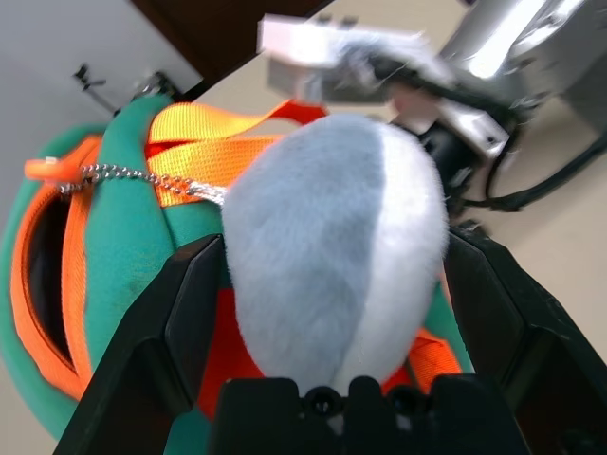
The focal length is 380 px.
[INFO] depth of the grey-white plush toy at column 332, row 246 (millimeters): 95
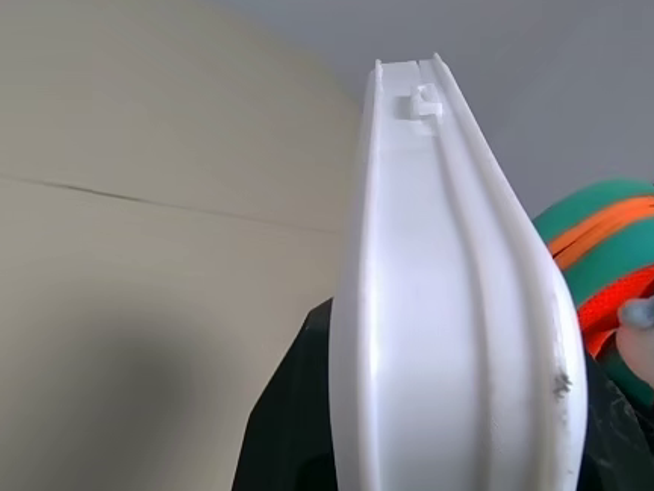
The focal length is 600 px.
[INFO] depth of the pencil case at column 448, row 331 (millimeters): 79
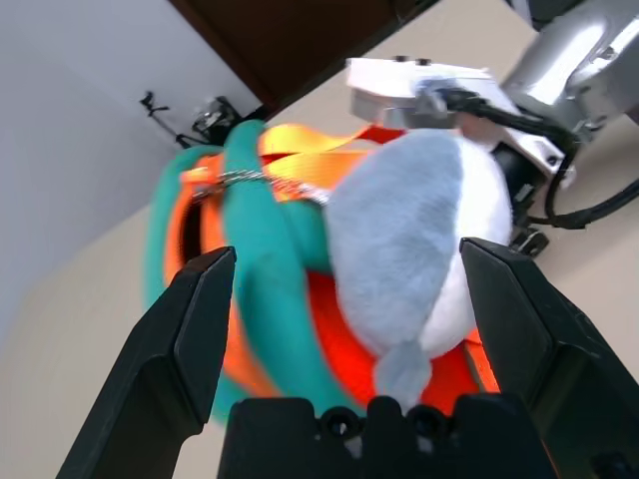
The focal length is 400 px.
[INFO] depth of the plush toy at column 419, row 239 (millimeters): 123
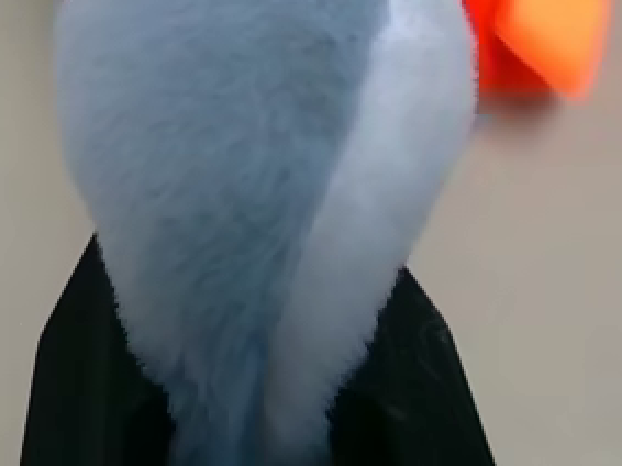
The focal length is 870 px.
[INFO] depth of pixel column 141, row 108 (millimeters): 74
